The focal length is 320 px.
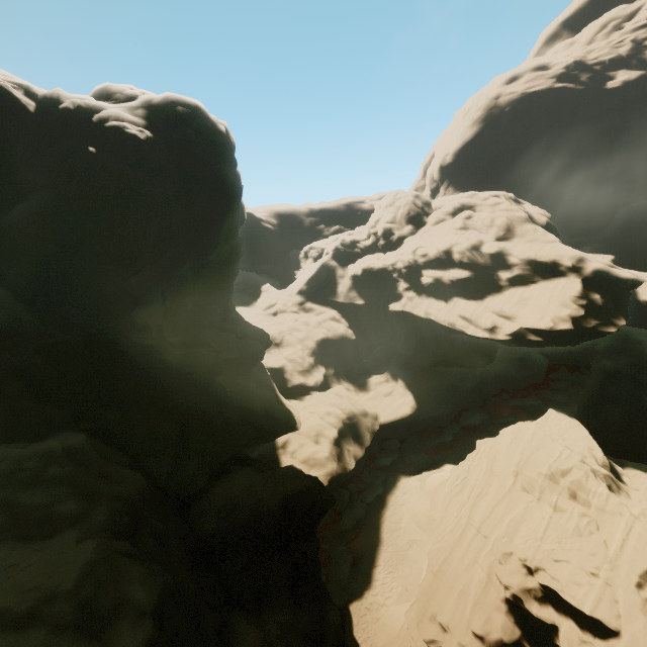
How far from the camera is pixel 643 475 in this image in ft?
68.1

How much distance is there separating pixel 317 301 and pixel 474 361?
21.5 metres

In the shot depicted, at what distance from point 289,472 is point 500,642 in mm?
11891

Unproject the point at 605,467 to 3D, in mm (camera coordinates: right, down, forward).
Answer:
(17175, 8788, 19734)

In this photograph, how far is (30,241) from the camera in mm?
16125

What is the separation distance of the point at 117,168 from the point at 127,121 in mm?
5263

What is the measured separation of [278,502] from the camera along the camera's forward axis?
15.1m

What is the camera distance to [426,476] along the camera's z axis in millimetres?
28953

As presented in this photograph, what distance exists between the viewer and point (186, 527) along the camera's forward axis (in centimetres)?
1491

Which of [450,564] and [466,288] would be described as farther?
[466,288]

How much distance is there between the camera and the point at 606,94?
5994 cm

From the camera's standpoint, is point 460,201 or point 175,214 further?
point 460,201

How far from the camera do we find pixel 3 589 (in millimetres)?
8375

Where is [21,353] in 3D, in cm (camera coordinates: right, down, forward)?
(-1329, 131, 1425)

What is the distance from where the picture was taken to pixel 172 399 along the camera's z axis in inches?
682

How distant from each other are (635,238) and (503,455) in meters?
53.2

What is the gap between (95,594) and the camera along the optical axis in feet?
28.7

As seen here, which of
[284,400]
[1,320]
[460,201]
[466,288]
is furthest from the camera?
[460,201]

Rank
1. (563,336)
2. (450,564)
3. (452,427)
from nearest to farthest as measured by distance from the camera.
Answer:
(450,564) → (563,336) → (452,427)

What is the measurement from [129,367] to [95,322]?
9.23 ft

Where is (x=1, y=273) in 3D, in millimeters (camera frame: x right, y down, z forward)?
(-15801, -2456, 15875)

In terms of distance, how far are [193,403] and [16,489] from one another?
291 inches

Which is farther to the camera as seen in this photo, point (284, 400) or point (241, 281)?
point (241, 281)
